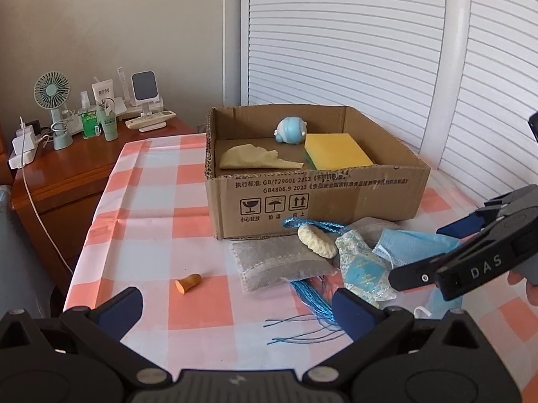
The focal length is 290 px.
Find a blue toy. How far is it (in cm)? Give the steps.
Pixel: (291, 128)
Edges: (276, 129), (306, 131)
Size in the image = √((306 - 276)² + (131 - 129)²) = 30 px
True size ≈ 4.7 cm
Distance = focal length × true size / size in the image = 290 × 4.7 / 30 = 45.4 cm
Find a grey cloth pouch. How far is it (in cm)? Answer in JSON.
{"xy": [274, 261], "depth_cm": 25.6}
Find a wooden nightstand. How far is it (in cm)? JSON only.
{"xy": [67, 180], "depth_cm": 52.5}
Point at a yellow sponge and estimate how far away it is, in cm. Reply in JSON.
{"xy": [330, 151], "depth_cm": 35.7}
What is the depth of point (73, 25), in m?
0.630
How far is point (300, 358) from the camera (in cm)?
20.0
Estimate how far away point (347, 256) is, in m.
0.247
